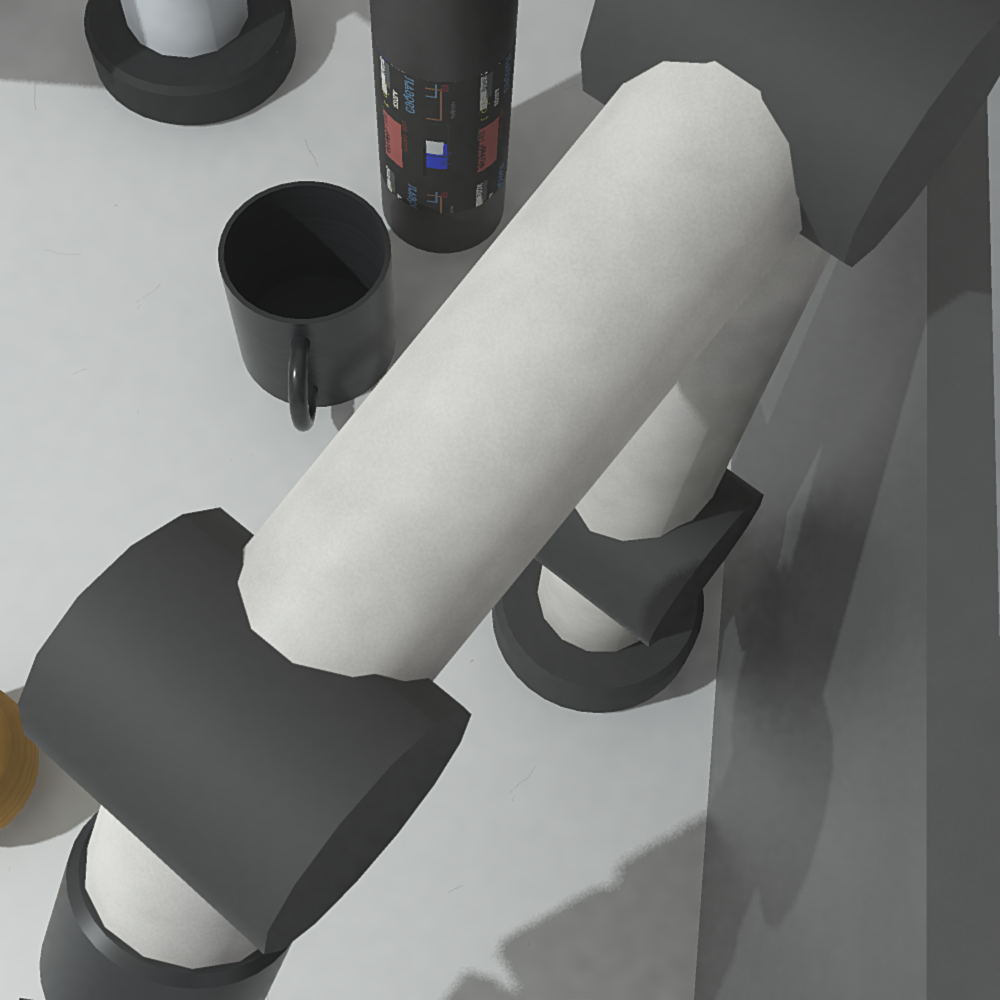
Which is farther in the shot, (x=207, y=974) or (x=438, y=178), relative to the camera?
(x=438, y=178)

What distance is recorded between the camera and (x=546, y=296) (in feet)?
1.144

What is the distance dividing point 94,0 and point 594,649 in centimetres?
52.4

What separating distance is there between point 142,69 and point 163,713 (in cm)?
60.5

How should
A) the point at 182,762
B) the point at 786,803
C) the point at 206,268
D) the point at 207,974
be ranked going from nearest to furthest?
the point at 182,762 < the point at 207,974 < the point at 786,803 < the point at 206,268

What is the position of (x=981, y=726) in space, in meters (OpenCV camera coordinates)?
(0.128, 0.060, 0.360)

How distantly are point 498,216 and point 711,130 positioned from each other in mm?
495

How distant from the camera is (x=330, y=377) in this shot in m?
0.755

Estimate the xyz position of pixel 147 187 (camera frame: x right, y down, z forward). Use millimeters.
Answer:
(-218, -194, 843)

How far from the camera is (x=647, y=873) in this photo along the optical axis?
68.0 cm

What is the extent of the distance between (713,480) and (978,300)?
0.148m

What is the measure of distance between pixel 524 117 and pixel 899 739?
595mm

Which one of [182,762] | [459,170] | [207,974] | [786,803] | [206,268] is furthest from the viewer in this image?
[206,268]

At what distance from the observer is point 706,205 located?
348 millimetres

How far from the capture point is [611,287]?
347 mm

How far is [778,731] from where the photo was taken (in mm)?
547

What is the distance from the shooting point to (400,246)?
2.730 ft

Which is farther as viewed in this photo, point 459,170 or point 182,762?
point 459,170

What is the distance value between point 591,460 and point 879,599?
0.120 m

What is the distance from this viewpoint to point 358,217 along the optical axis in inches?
29.54

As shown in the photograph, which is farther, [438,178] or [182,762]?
[438,178]

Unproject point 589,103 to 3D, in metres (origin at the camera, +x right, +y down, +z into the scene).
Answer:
(0.058, -0.258, 0.885)

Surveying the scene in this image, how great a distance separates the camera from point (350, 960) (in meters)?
0.657
